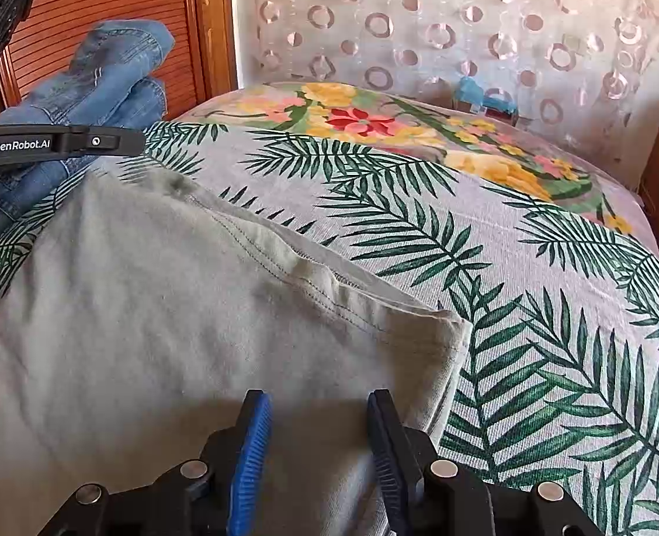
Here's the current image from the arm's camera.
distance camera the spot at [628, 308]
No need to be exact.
7 inches.

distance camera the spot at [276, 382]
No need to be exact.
5 inches.

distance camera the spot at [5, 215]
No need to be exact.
9 inches.

